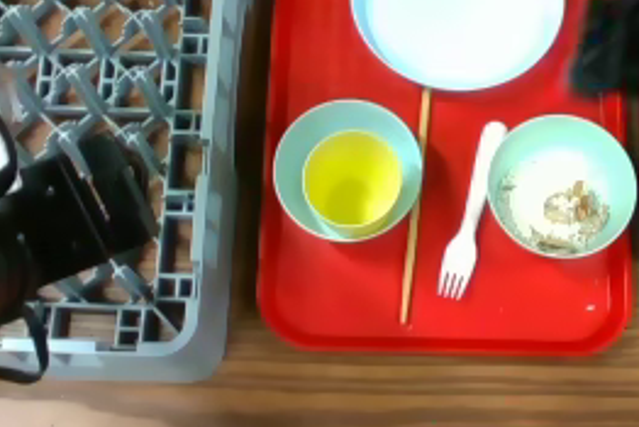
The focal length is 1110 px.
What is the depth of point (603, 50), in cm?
67.1
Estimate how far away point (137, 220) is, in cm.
62.3
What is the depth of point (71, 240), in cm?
60.8
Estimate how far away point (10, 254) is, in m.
0.559
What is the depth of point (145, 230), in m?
0.624
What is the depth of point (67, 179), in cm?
60.0
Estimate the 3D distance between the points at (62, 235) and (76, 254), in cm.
1.3
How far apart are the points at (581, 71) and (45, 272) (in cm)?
33.1
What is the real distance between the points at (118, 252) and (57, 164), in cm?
6.2
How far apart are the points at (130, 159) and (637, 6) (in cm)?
31.5
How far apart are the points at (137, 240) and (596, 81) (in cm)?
28.6
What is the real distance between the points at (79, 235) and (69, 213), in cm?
1.3
